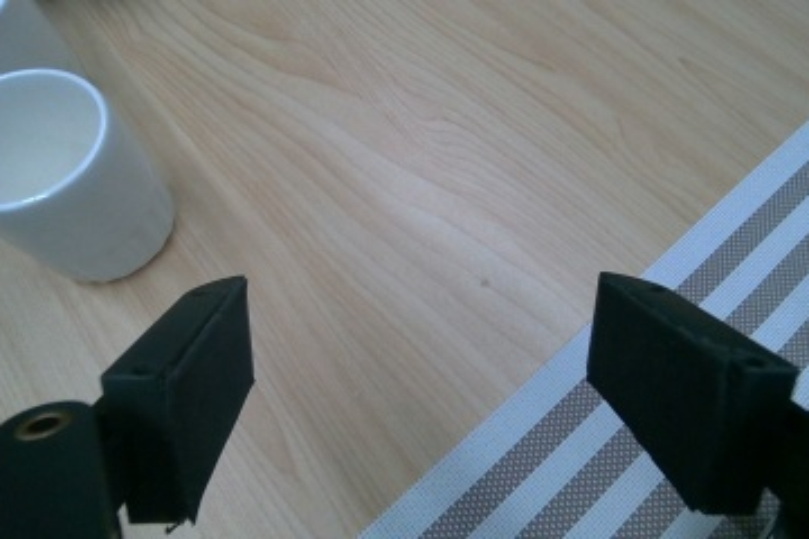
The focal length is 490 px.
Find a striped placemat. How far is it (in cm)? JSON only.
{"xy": [549, 477], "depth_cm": 18.7}
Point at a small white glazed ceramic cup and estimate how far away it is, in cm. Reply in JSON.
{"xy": [37, 162], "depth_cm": 19.6}
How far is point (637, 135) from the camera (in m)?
0.252
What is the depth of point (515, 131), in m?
0.253
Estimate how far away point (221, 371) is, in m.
0.082
